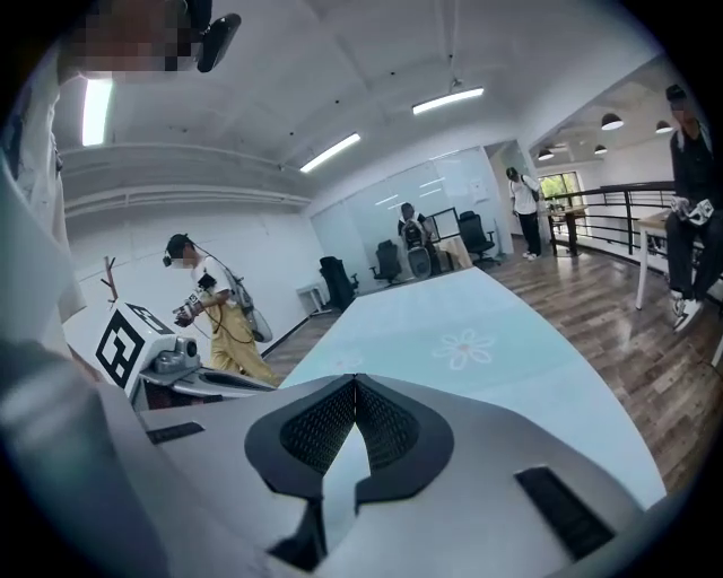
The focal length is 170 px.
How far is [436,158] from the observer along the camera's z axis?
2.705 metres

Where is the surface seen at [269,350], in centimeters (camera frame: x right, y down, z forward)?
(-153.0, 104.1, 260.1)

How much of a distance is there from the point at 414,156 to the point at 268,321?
4170 mm

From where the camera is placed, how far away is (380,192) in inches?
128.51

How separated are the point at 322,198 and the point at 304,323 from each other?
287.1 centimetres

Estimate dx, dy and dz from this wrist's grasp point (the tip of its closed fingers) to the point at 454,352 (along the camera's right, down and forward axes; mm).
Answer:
(247, 109, 281)

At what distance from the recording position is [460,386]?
0.292 metres

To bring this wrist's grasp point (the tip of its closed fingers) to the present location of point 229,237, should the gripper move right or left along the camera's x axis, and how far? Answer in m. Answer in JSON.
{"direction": "left", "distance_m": 2.159}

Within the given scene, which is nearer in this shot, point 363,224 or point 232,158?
point 232,158

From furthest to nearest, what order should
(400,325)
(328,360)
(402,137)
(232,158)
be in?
(402,137), (232,158), (400,325), (328,360)

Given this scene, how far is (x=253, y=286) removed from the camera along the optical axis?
2.626 metres

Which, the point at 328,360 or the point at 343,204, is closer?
the point at 328,360

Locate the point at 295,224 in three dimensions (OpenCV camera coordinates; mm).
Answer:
(-1485, -1494, 3651)

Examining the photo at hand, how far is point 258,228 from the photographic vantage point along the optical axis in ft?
9.386

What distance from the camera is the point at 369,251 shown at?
3.703 m

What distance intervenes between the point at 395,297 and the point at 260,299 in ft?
8.533

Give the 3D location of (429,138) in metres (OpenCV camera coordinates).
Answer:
(1.377, -2.982, 2.584)

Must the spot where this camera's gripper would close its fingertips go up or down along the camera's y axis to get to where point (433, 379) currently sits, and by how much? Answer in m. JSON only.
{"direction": "down", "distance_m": 0.150}

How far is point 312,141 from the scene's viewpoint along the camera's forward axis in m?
2.682

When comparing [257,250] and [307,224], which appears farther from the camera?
[307,224]

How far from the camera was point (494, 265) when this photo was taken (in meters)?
2.519

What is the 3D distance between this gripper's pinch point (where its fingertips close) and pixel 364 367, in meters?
0.402

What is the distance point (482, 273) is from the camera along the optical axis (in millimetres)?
770

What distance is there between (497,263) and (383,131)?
3418mm

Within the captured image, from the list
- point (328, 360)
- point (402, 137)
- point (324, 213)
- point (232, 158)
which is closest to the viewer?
point (328, 360)

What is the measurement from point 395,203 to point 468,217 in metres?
1.430

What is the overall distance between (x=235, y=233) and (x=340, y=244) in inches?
86.45
